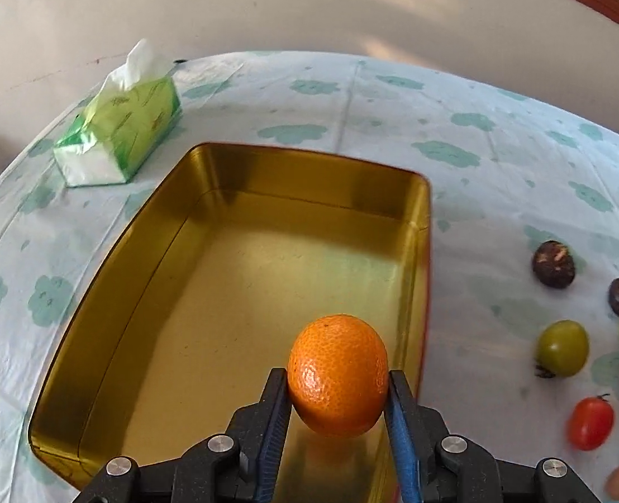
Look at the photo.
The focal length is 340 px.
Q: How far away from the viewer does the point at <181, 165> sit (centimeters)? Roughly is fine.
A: About 23cm.
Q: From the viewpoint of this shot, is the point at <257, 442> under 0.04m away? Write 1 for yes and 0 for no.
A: 0
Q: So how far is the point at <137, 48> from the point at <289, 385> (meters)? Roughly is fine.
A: roughly 0.35m
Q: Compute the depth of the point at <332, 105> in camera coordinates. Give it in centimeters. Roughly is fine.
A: The camera is 38cm from the point at <332, 105>.
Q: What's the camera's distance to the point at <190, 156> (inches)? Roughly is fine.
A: Maybe 9in.
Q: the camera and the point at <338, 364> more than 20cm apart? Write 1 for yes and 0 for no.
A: 0
